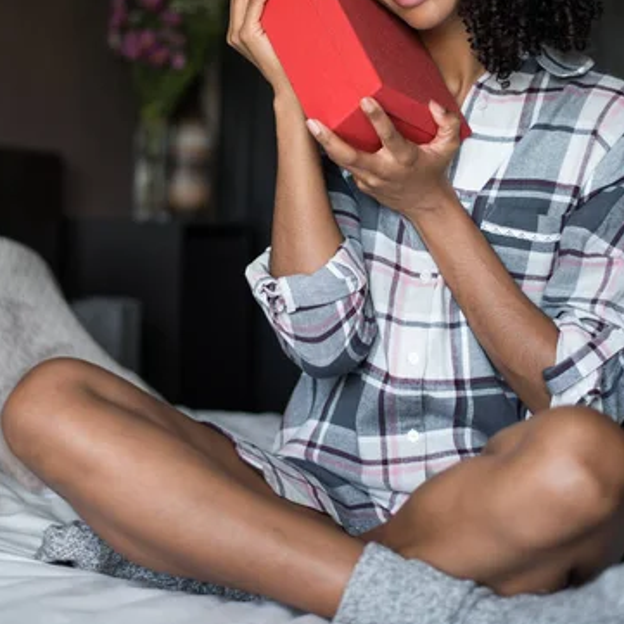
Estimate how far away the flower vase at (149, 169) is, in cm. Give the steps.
Opposite edges: (150, 120), (149, 219)
Physical size: about 25.6 cm
Size in the image = sqrt((150 - 149)^2 + (219 - 120)^2) = 99 px
Focal length: about 1320 px
Distance from the camera = focal length * physical size / size in the image = 1320 * 25.6 / 99 = 341.3 cm
